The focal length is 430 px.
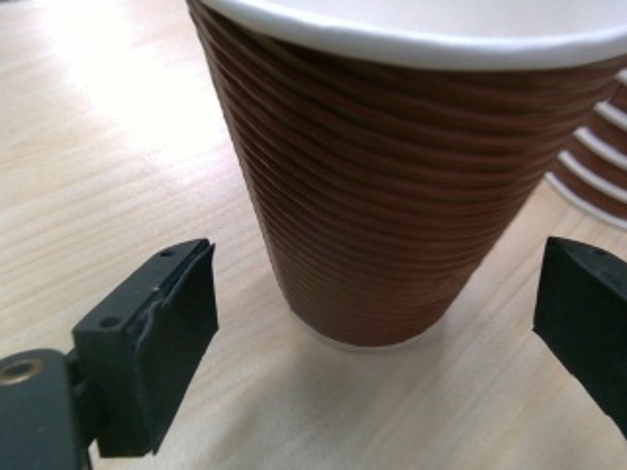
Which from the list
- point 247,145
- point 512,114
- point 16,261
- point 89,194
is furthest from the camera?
point 89,194

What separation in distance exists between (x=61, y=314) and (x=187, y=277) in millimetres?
95

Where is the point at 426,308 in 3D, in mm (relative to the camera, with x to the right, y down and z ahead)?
(32, 21, 118)

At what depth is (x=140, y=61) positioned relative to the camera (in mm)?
267

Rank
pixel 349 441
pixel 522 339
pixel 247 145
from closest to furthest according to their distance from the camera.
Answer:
pixel 247 145 < pixel 349 441 < pixel 522 339

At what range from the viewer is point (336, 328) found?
130 mm

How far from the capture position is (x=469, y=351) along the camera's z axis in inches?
5.57

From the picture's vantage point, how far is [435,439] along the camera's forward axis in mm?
123

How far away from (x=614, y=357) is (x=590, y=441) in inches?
2.82

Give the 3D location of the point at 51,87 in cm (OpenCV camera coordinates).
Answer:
(-14.7, -8.3, 24.6)

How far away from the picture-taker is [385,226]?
8.0 centimetres

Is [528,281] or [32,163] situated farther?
[32,163]

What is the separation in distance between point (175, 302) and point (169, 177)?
133 mm

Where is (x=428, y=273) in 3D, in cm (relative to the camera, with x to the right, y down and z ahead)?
(2.6, 0.9, 9.6)

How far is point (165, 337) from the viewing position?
0.243 feet

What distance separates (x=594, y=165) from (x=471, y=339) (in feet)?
0.32

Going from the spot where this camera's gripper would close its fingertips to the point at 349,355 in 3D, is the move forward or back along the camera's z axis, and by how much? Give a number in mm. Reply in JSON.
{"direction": "forward", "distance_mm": 28}

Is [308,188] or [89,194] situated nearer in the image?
[308,188]

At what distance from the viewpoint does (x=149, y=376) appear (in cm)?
6.8

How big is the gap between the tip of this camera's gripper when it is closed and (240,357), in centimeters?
5.8

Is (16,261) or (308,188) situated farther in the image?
(16,261)

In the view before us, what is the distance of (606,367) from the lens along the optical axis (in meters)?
0.07

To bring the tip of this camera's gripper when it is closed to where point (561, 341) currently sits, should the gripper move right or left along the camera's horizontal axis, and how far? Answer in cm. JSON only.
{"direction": "right", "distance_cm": 3.6}

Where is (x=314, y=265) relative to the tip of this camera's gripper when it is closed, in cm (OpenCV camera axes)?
(-1.5, 0.0, -1.1)

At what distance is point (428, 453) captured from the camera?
12.1 centimetres

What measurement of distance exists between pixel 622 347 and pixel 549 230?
121 millimetres

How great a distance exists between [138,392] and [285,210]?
44 mm
